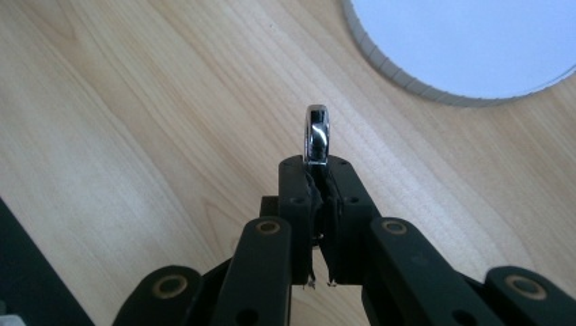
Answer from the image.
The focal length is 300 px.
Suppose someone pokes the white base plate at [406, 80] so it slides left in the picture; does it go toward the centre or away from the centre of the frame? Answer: toward the centre
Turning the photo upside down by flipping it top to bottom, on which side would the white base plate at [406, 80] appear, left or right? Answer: right
